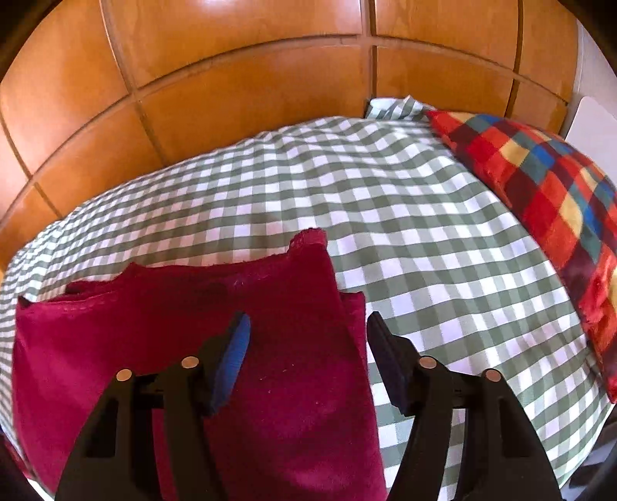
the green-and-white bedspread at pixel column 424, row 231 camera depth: 19.0 centimetres.
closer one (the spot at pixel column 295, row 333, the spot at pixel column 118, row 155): The spot at pixel column 295, row 333.
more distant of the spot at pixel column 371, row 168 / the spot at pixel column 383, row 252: The spot at pixel column 371, row 168.
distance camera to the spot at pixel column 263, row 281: 15.1 centimetres.
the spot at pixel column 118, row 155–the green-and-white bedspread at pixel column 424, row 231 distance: 50.6 centimetres.
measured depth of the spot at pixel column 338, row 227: 19.9 centimetres.
